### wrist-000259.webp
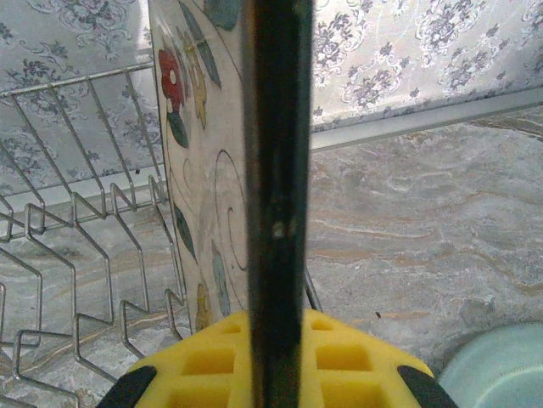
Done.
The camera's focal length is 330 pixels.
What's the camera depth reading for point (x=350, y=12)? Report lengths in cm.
Close to 26.4 cm.
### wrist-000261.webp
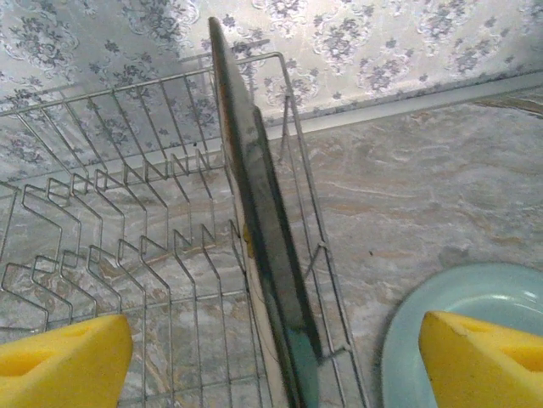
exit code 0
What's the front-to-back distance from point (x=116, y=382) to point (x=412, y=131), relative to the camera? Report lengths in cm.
32.8 cm, approximately.
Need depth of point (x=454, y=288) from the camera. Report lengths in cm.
Somewhere near 31.2 cm.
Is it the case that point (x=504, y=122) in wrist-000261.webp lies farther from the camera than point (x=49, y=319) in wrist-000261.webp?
Yes.
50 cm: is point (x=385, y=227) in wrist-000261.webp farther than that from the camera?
No.
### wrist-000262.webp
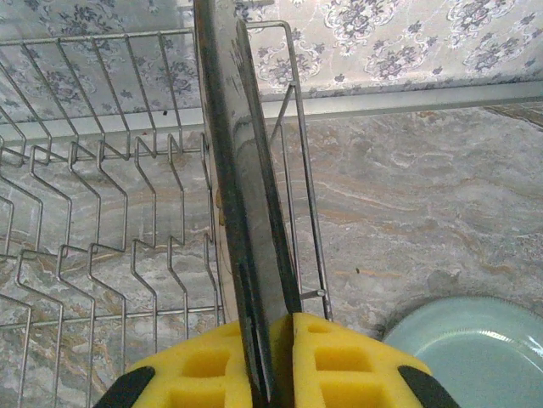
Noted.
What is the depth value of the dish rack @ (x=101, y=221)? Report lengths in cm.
Depth: 32.2 cm.
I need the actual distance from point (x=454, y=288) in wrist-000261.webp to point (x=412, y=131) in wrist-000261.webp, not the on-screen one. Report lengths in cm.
Somewhere around 20.0 cm.
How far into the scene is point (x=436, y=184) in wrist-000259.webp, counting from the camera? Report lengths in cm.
About 33.2 cm.
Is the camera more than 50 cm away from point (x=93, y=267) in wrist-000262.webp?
No.
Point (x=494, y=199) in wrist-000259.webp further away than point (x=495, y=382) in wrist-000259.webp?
Yes.
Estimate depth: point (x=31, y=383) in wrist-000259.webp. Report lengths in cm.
It's roughly 24.0 cm from the lens.
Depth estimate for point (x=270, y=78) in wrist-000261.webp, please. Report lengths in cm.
Maybe 38.8 cm.
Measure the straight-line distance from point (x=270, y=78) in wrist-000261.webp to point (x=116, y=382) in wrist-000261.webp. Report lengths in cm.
The distance is about 36.0 cm.
